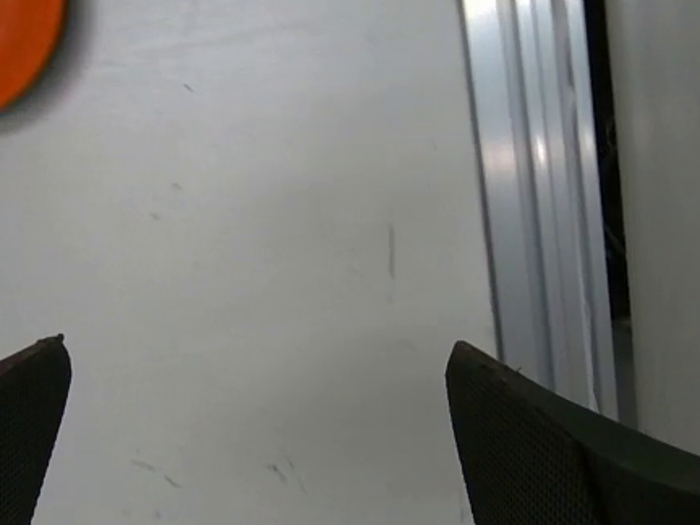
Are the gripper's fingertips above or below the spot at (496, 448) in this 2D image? above
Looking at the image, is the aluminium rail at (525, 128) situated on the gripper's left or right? right
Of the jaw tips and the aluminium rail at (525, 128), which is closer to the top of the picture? the aluminium rail at (525, 128)
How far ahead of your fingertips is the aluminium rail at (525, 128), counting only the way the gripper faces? approximately 22.3 centimeters
